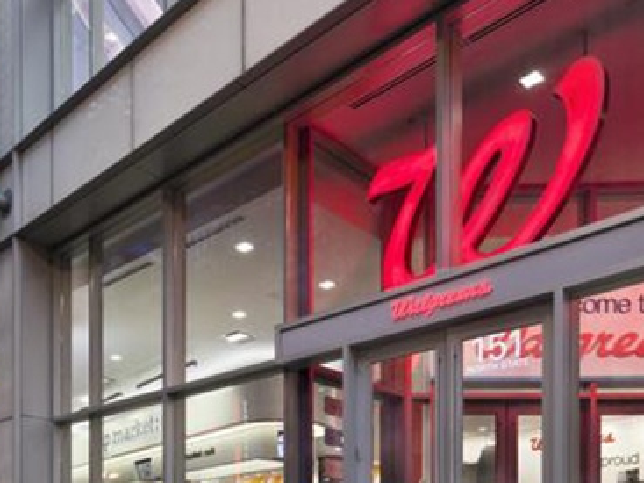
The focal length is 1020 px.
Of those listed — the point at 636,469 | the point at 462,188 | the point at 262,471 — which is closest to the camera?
the point at 636,469

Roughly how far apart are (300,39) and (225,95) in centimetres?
140

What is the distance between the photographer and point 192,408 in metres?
12.3

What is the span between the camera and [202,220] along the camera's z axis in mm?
12564

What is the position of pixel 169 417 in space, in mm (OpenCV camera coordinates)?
(-1885, 2169, 12499)

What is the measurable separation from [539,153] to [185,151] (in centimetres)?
492

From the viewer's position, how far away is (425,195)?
967 cm

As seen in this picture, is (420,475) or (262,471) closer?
(420,475)

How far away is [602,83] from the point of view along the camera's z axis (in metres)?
8.34

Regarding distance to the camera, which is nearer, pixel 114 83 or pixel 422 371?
pixel 422 371

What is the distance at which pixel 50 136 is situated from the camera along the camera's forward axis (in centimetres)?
1417

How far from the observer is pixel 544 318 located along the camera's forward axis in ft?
27.6

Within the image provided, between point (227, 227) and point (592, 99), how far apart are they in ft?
16.5

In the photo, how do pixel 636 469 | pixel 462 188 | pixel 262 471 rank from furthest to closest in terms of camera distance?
pixel 262 471, pixel 462 188, pixel 636 469

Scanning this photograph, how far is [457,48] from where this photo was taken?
9367 mm

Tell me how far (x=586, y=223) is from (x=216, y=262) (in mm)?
5227

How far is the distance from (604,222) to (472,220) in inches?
57.1

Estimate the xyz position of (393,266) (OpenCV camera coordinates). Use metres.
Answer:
(0.67, 0.24, 9.92)

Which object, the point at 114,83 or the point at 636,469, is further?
the point at 114,83

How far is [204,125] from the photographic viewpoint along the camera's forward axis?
11433 millimetres

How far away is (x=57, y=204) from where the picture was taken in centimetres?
1363

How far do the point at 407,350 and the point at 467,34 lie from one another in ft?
9.52

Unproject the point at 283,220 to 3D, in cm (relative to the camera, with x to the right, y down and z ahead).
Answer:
(-43, -23, 1121)
